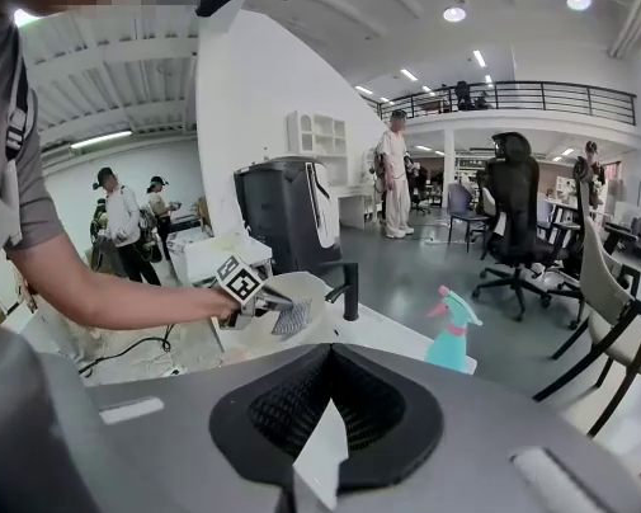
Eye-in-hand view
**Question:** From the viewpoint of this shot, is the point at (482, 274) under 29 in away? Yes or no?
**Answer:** no

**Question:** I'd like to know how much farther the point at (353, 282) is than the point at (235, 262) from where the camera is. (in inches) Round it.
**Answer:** 5 in

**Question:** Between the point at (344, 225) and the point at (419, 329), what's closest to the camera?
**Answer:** the point at (419, 329)

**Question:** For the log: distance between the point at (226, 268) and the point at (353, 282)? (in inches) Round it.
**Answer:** 13 in

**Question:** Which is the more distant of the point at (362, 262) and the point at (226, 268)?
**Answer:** the point at (362, 262)

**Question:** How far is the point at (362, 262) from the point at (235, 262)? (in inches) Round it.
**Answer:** 73 in

